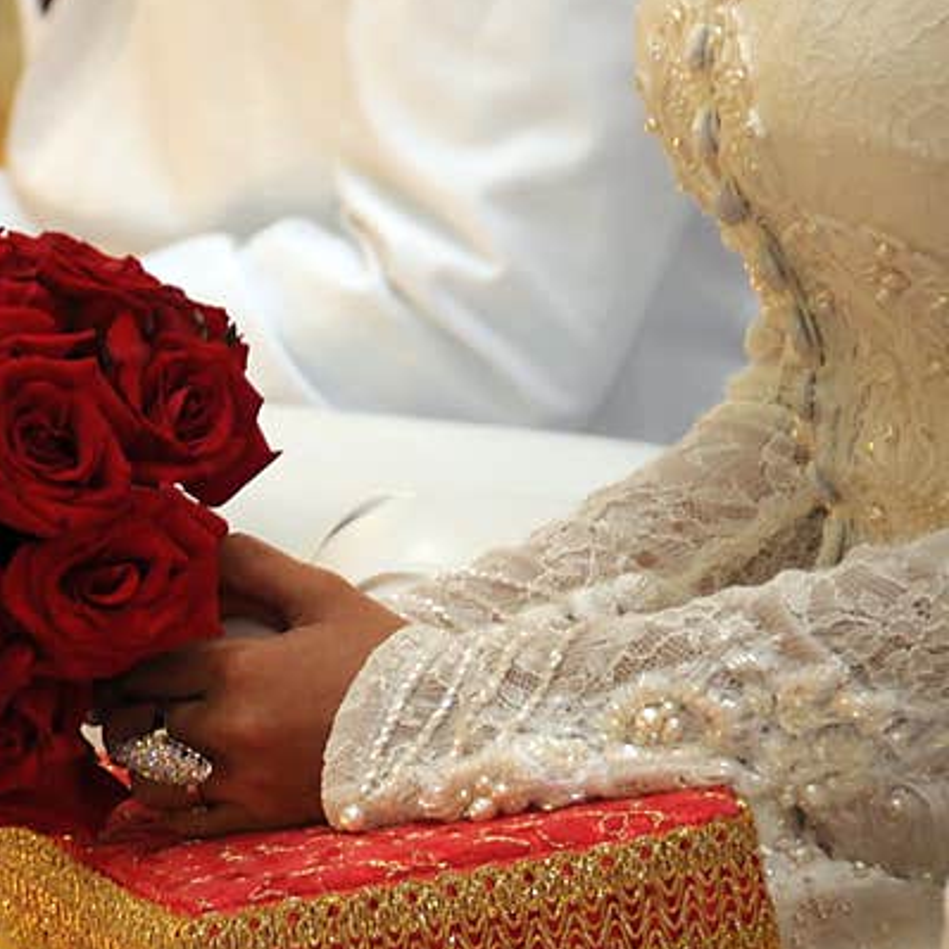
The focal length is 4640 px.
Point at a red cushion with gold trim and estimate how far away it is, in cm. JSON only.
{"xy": [381, 926], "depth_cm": 160.3}
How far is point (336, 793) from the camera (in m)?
1.680
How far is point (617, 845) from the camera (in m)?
1.624
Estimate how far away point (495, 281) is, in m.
2.286
